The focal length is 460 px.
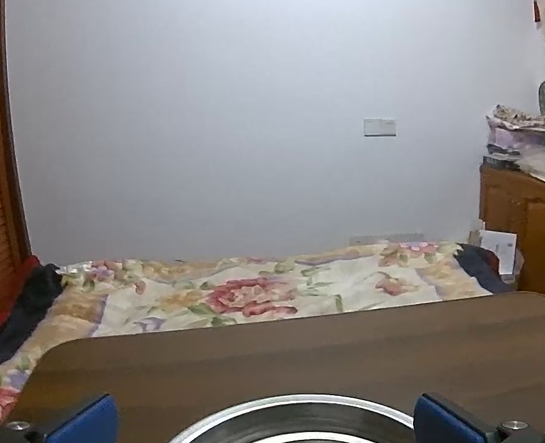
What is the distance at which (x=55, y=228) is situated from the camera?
2.18 metres

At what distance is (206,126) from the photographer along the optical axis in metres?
2.15

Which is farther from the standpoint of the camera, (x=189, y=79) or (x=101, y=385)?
(x=189, y=79)

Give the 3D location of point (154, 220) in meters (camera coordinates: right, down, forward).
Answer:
(-0.579, -0.012, 2.218)

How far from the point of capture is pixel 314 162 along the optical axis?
2.23m

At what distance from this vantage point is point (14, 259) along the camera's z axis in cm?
124.0

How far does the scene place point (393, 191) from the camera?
2.29m

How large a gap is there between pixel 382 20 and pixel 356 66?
293 millimetres

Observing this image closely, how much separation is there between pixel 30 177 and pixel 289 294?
1.58m

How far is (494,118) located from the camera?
2.15 meters

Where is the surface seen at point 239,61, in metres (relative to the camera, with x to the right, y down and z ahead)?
(-0.155, -0.767, 2.103)

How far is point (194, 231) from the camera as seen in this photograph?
2.25 meters

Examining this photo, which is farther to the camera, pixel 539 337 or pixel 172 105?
pixel 172 105

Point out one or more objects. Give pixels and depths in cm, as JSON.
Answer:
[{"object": "dark wooden bench", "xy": [326, 350], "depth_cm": 46.6}]

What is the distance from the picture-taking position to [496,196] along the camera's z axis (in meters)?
2.16

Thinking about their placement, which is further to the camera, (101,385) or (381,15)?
(381,15)

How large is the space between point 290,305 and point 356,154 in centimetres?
122.8

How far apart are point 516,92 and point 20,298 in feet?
8.19
